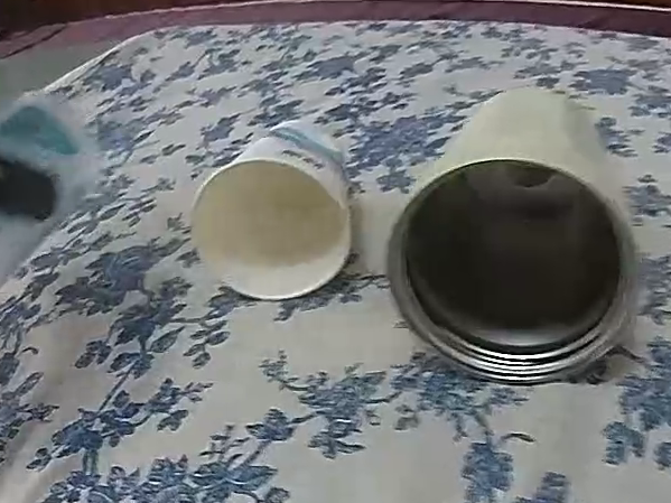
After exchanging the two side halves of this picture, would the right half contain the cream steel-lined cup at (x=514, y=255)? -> No.
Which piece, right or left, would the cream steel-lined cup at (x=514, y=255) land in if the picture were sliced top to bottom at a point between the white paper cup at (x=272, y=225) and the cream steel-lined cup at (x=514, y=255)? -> Right.
